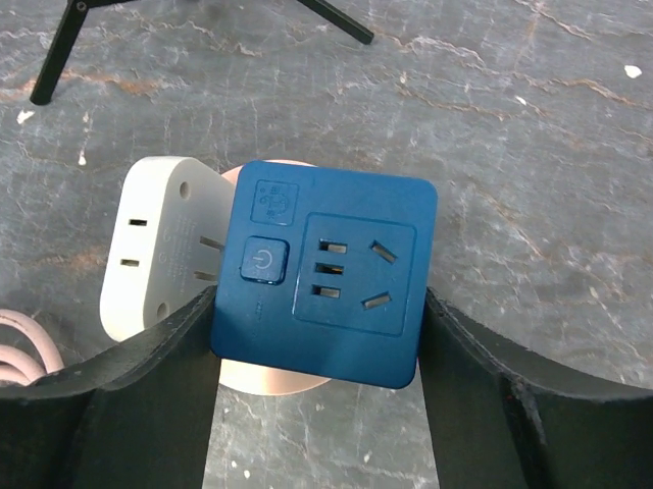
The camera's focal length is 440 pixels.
Suppose someone stood far beyond both objects, looking straight back toward the camera. Which would be nearer to them, the dark blue cube adapter or the pink round socket? -> the pink round socket
If a depth map placed the dark blue cube adapter at the distance where the pink round socket really is, would the mapped distance for the dark blue cube adapter be too high or too low? -> too high
